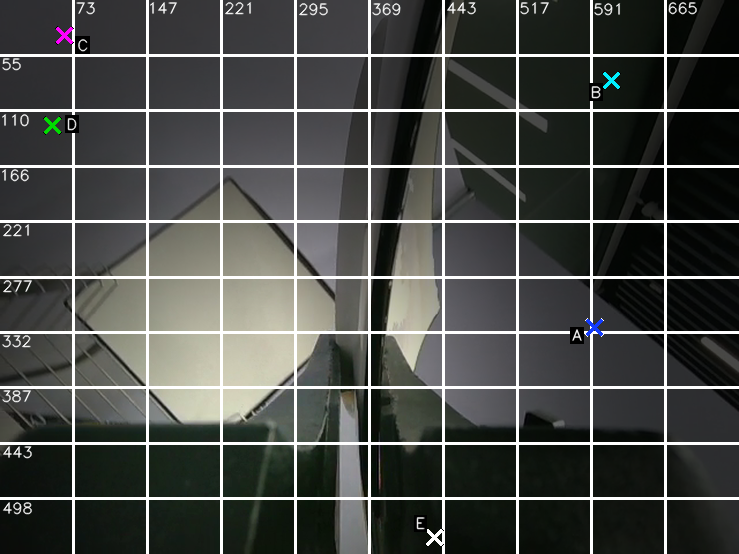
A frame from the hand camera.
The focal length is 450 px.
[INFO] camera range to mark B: 172.7 cm
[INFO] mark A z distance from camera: 92.5 cm
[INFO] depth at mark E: 3.1 cm
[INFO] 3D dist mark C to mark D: 9.9 cm
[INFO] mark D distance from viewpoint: 49.7 cm
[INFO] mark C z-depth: 45.0 cm
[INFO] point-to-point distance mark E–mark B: 209.1 cm
